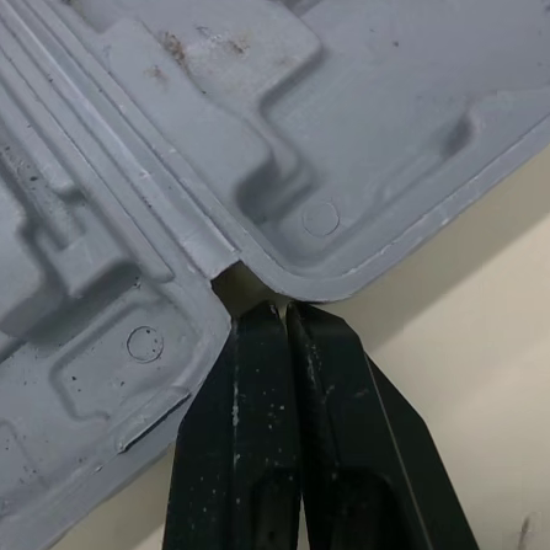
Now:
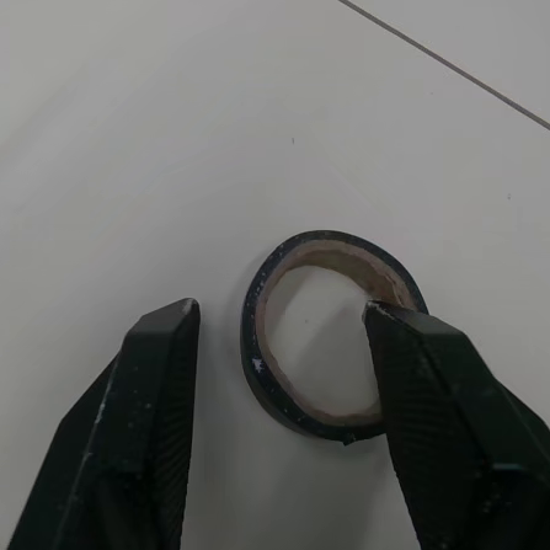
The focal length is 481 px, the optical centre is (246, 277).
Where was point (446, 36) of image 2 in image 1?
out of view
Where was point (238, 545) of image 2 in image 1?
out of view
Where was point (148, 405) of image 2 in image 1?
on the gripper
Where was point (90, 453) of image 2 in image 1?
on the gripper
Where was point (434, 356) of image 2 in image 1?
on the gripper
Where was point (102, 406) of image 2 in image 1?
on the gripper
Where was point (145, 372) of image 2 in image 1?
on the gripper
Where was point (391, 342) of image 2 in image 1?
on the gripper
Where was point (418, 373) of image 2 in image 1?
on the gripper
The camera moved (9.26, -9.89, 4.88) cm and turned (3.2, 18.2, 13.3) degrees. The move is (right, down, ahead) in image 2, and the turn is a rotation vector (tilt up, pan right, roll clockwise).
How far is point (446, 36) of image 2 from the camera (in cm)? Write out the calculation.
Same point in image 1: out of view, so can't triangulate
Depth by eye ~ 15.4 cm
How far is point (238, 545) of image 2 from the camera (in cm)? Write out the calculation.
Same point in image 1: out of view, so can't triangulate
Depth by eye ~ 9.0 cm
